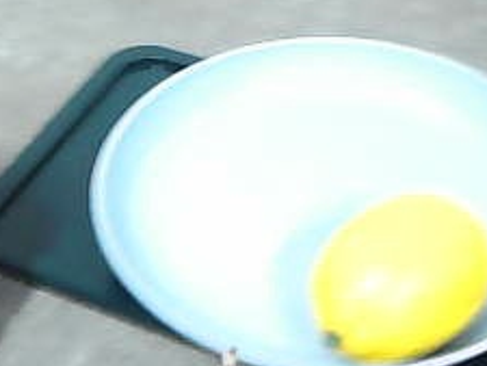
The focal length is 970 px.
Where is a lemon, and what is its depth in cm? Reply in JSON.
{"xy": [405, 271], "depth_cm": 33.3}
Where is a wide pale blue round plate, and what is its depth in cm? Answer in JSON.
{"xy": [228, 174], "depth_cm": 43.3}
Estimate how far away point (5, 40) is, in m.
0.54
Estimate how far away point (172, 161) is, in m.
0.43
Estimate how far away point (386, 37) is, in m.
0.52
